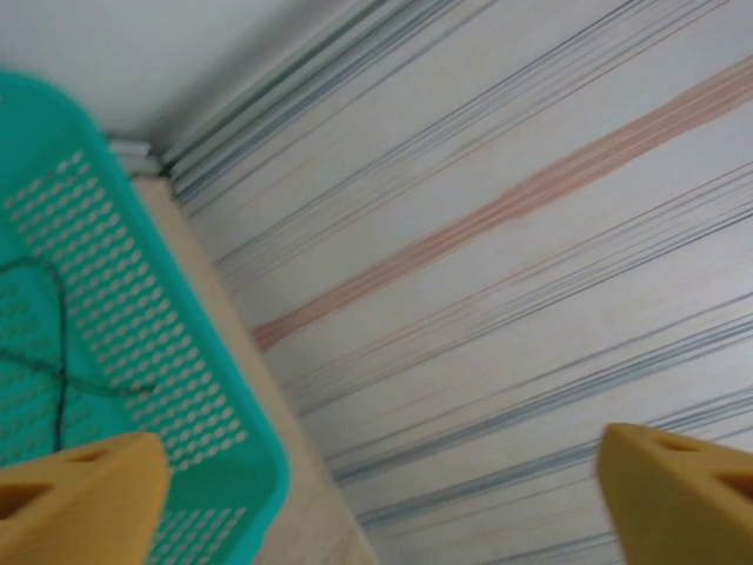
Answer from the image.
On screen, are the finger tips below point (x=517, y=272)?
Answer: Yep.
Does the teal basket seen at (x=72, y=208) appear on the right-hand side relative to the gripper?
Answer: nope
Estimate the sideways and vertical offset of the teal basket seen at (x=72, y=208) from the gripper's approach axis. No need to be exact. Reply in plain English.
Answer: In the gripper's own frame, pointing the fingers straight at the teal basket seen at (x=72, y=208) calls for a shift of 23 centimeters left and 3 centimeters down.
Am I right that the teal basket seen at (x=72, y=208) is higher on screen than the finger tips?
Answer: Yep.
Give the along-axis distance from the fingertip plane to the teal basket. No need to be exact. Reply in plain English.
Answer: To be level with the teal basket, the gripper must still advance 26 centimeters.
